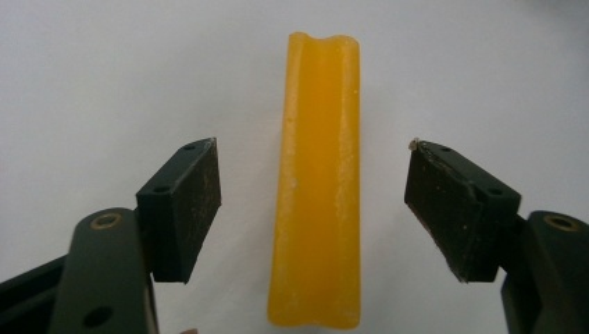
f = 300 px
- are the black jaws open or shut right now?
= the jaws are open.
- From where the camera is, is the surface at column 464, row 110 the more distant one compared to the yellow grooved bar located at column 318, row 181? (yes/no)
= yes
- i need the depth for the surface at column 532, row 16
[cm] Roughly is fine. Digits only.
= 21
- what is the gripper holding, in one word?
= nothing
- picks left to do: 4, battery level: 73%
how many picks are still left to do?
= there are 4 picks left to do.
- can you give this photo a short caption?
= yellow grooved bar on a pale surface
